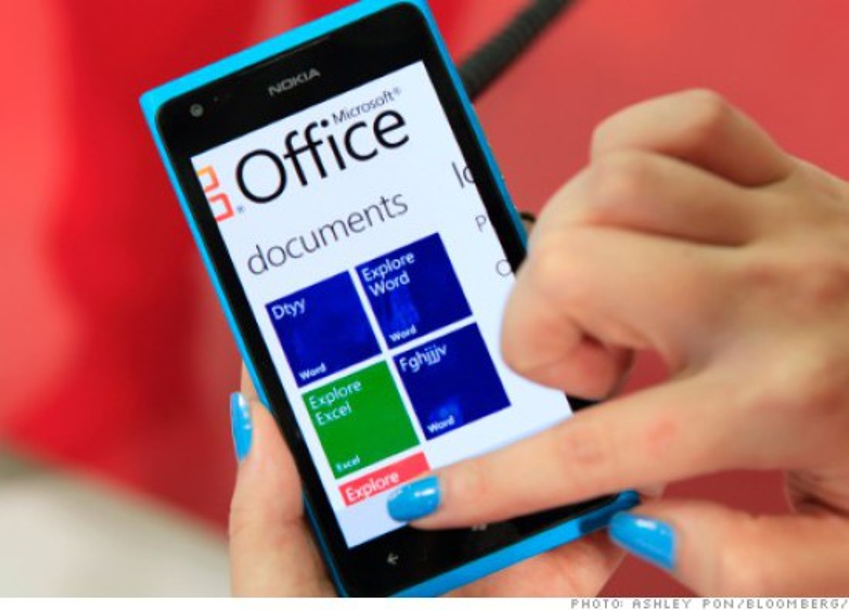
Query: depth from camera for the phone screen
A rough figure will do. Don't use digits.
Result: twenty-nine centimetres
Query: how far is it the surface at (547, 464) to the phone screen at pixel (372, 289)
A rough figure will do. Don't use digits.
Result: six centimetres
Query: Find the distance between the surface at (547, 464) and the camera. A rough figure will do. Don't use digits.
Result: twenty-six centimetres
Query: depth from camera for the surface at (213, 221)
A rough figure will do. Don't use digits.
Result: twenty-nine centimetres
Query: Are the camera and the surface at (638, 277) separated by more than 20 centimetres? Write 1 for yes and 0 for no.
Result: 1
Query: Please compute the straight-line distance between the surface at (832, 240) and the surface at (213, 221). A rough figure will do. Don't use digits.
Result: thirteen centimetres
Query: depth of the surface at (832, 240)
A rough figure will do. Don't use digits.
Result: twenty-six centimetres
